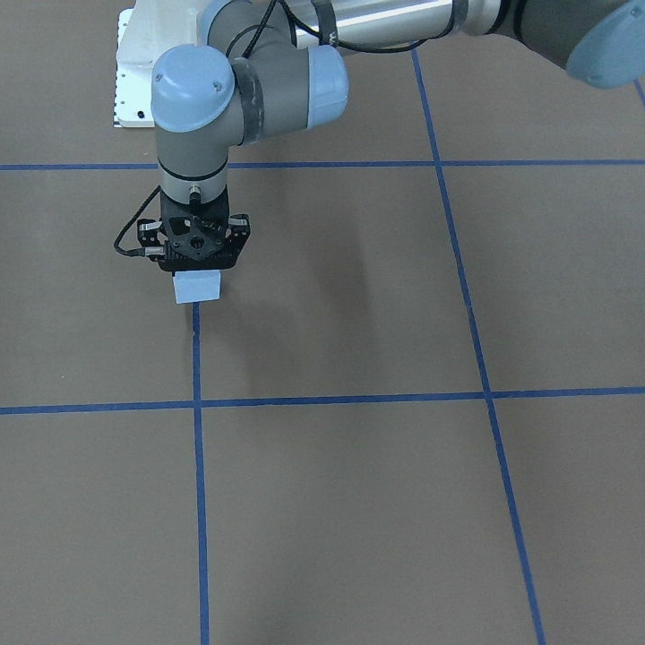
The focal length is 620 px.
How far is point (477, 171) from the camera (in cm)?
101.7
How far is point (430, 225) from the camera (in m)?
0.971
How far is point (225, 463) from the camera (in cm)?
80.4
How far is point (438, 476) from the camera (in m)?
0.809
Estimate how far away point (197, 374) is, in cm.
84.9
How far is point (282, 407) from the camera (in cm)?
83.7
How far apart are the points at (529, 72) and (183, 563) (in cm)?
101.9
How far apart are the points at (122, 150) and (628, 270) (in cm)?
81.6
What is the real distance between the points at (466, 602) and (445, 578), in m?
0.034
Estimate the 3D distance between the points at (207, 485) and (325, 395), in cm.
19.9
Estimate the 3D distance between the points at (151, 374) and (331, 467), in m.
0.270
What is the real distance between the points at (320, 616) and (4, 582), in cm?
37.4
